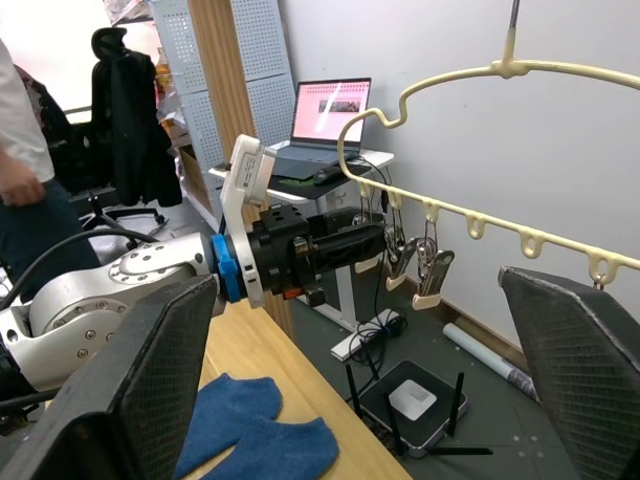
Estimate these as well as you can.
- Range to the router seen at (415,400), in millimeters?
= 1168
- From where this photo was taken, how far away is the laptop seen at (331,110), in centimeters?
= 142.2
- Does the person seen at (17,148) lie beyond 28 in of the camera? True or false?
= true
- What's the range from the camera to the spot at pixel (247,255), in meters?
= 0.274
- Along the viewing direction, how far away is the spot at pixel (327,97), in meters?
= 1.438
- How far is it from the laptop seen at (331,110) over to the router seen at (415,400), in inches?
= 38.1
